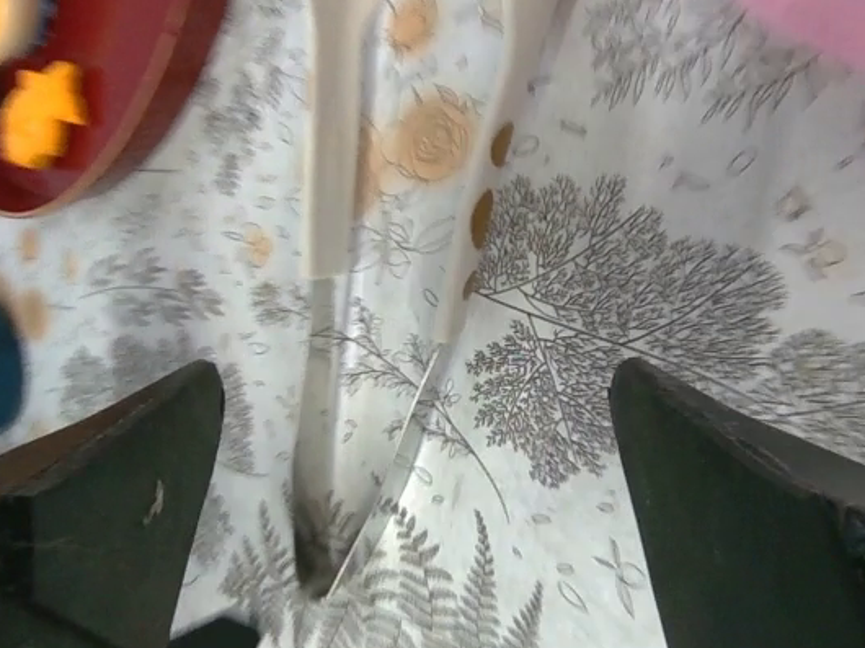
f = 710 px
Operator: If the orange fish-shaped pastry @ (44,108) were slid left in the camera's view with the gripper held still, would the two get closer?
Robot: no
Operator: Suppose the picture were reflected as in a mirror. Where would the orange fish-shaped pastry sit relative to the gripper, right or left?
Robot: right
